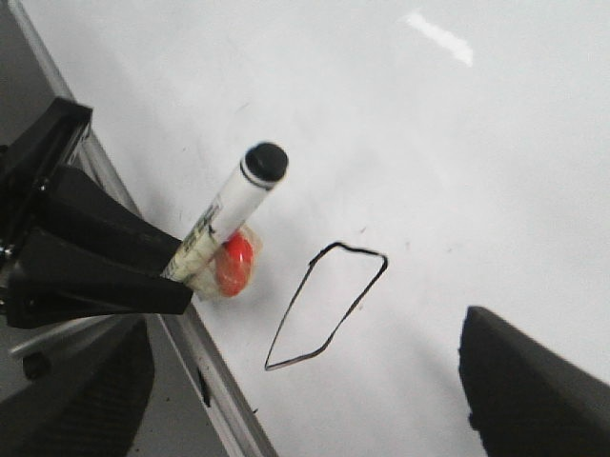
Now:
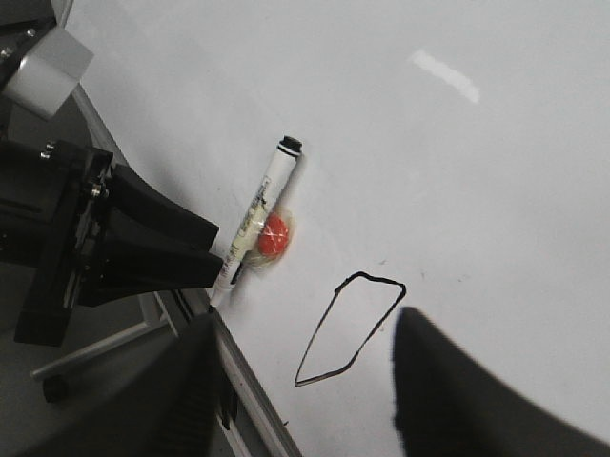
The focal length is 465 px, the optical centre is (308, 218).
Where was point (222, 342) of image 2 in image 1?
[188, 322]
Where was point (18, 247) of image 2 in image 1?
moved
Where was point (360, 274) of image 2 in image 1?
[337, 244]
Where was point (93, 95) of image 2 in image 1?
[49, 52]
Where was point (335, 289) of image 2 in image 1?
[310, 262]
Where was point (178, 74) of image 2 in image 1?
[137, 23]
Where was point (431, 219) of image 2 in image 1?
[417, 179]
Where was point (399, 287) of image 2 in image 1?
[381, 258]
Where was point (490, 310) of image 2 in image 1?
[485, 284]
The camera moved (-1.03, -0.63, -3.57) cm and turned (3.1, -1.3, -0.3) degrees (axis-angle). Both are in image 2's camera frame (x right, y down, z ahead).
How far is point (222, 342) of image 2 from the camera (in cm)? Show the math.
Match in image 1: (188, 322)
Lens distortion: small
Corrected for the turn = (188, 322) rotated by (-3.1, 1.3, 0.3) degrees = (197, 347)
Parallax in x = 197 - 222 = -25 px
Pixels from centre = 197 - 308 = -111 px
Depth = (focal length * move right - pixels from centre * move ahead) / parallax = (465 * (-1.03) - (-111) * (-3.57)) / (-25) = (-478.95 - 396.27) / (-25) = -875.22 / (-25) = 35.0 cm
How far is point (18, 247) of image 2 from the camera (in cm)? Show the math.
Match in image 1: it moved, so can't triangulate
Depth by eye ≈ 22.6 cm
